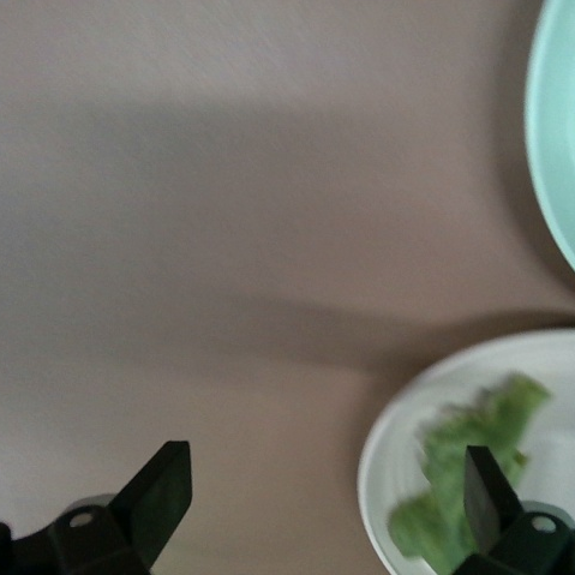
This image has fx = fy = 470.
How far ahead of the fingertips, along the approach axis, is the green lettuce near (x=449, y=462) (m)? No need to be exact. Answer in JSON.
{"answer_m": 0.05}

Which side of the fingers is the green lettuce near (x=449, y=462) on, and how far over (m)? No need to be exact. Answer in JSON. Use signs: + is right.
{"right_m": 0.05}

